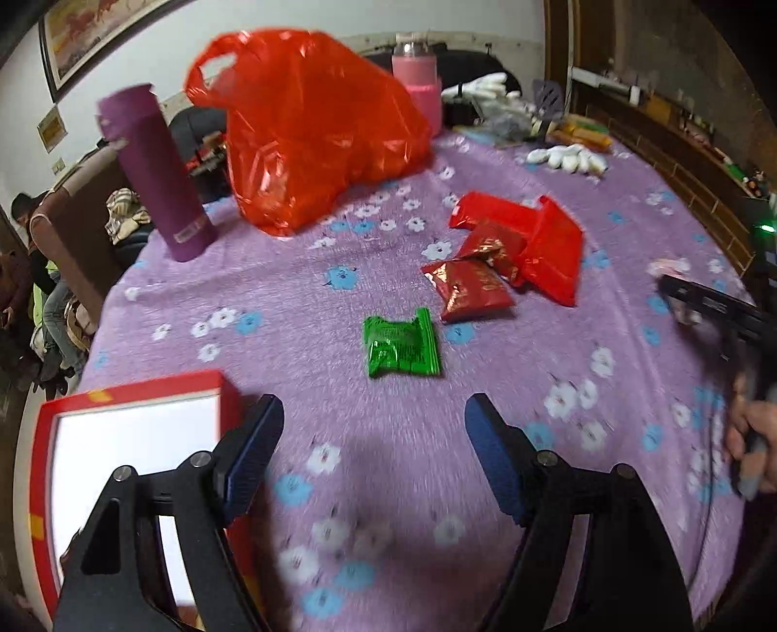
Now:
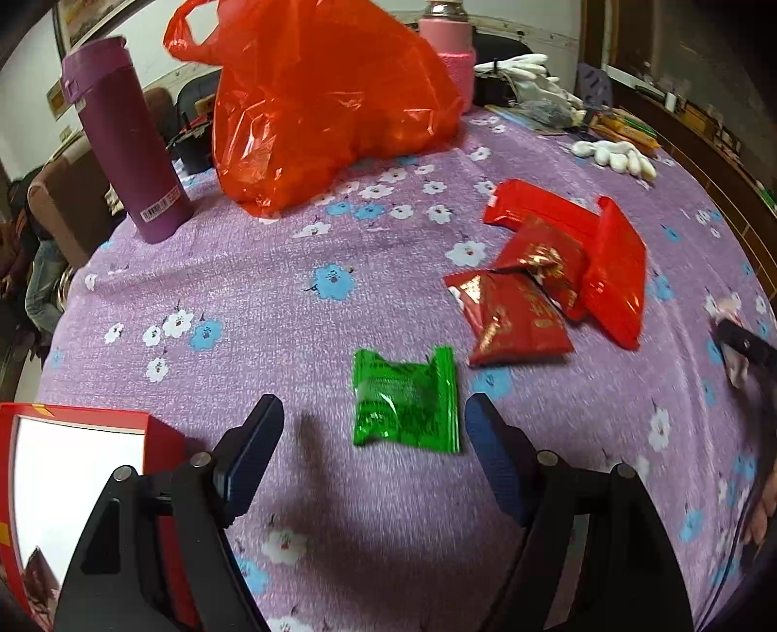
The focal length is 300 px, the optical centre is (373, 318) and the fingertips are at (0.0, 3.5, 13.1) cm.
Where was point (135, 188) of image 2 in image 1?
[169, 215]
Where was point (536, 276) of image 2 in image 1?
[488, 260]
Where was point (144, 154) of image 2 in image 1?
[176, 187]
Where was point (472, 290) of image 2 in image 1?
[441, 274]
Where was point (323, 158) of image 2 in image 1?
[324, 187]
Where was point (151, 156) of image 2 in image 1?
[181, 189]
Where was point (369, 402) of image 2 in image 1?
[376, 344]
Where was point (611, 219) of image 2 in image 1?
[547, 213]
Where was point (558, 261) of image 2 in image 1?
[500, 247]
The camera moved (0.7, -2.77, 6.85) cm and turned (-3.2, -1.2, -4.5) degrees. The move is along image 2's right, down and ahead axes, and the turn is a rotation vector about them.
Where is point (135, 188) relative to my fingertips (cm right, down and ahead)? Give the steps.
In image 1: (169, 215)
Lens distortion: too large to triangulate
Depth ≈ 18.4 cm
Right of the camera ≈ -21.3 cm
Down from the camera ≈ -11.6 cm
From the fingertips = (right, down, depth) - fingertips = (-21.3, -11.6, 18.4) - (0.0, 3.5, 13.1) = (-21.3, -15.1, 5.3) cm
Between the fingers? no
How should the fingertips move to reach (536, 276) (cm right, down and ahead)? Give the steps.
In image 1: (488, 260)
Lens distortion: too large to triangulate
Depth ≈ 15.1 cm
Right of the camera ≈ 9.3 cm
Down from the camera ≈ -2.4 cm
From the fingertips = (right, down, depth) - fingertips = (9.3, -2.4, 15.1) - (0.0, 3.5, 13.1) = (9.3, -5.9, 2.0) cm
Between the fingers? no
